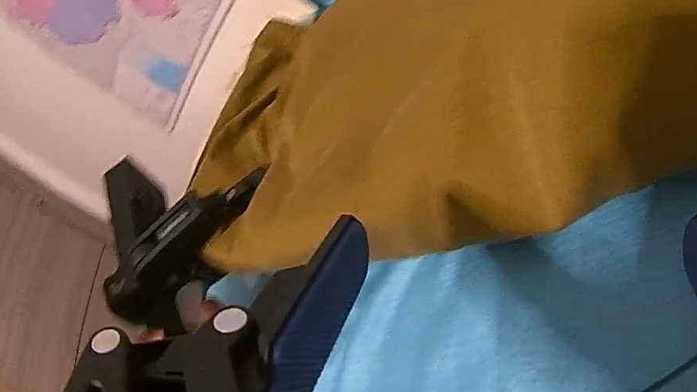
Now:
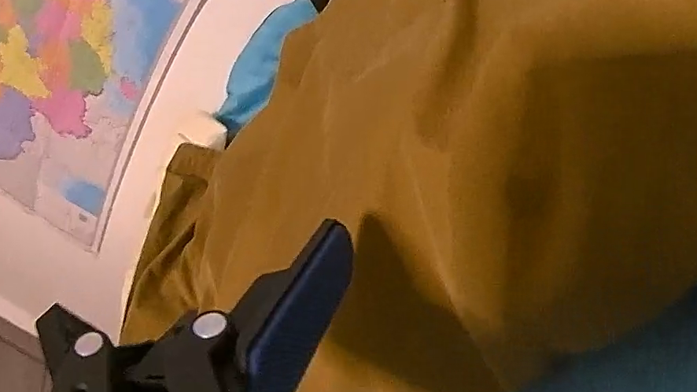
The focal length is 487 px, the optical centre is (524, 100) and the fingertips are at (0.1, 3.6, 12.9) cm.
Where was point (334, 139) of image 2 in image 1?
[424, 11]
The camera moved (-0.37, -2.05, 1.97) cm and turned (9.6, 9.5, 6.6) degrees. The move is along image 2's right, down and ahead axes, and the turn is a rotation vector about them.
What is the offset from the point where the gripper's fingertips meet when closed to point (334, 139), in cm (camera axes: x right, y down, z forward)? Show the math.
In image 1: (424, 11)
Lens distortion: too large to triangulate
Estimated depth ≈ 17.6 cm
Right of the camera ≈ -7.3 cm
Down from the camera ≈ 1.5 cm
Offset = (right, down, depth) - fingertips = (-7.3, 1.5, 17.6) - (0.1, 3.6, 12.9) = (-7.4, -2.1, 4.7) cm
Between the fingers? no
